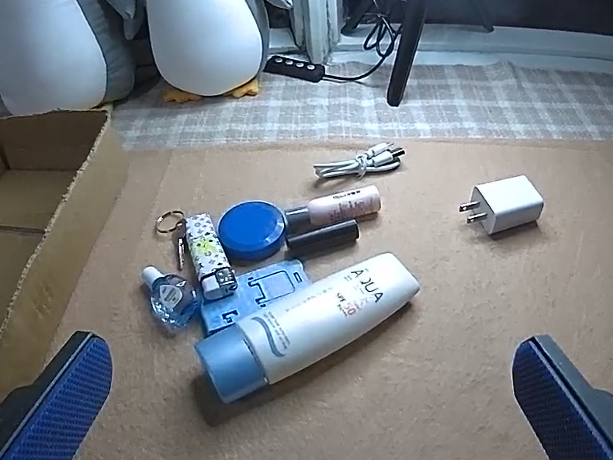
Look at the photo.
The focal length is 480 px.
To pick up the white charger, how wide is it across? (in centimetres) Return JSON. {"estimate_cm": 3.8}
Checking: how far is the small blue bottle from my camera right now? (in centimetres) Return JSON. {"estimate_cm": 30.1}
